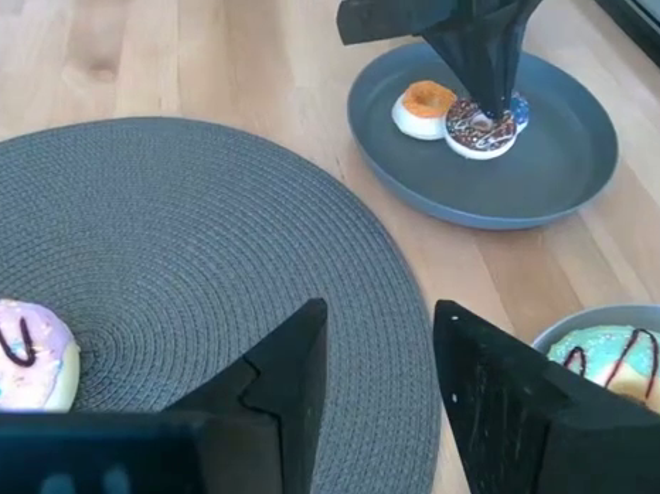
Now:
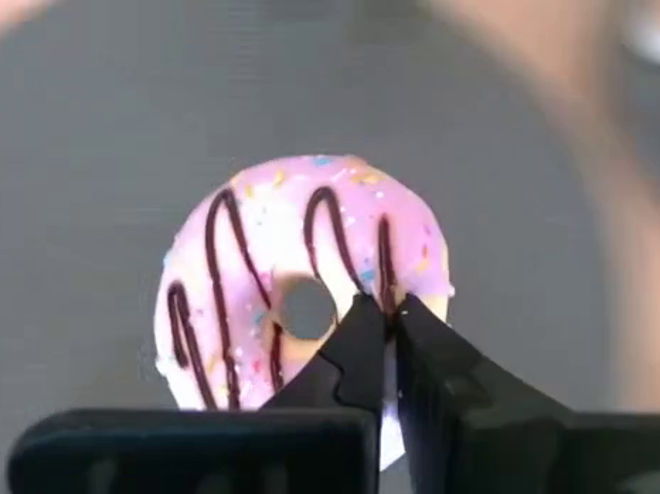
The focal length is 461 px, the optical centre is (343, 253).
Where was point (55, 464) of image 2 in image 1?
on the gripper
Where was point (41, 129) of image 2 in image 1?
out of view
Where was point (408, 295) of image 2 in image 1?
moved
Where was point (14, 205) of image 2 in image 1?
out of view
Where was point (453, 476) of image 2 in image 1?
on the gripper
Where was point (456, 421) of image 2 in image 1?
on the gripper
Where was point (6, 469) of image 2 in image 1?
on the gripper
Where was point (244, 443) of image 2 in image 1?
on the gripper
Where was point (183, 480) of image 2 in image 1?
on the gripper
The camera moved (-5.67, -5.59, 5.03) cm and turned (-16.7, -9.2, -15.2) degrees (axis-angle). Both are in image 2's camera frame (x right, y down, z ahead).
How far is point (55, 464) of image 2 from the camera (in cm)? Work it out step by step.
In image 1: it moves with the camera, so can't triangulate
Depth by eye ≈ 3.6 cm
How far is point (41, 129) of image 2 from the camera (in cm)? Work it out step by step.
In image 1: out of view, so can't triangulate
Depth by eye ≈ 22.4 cm
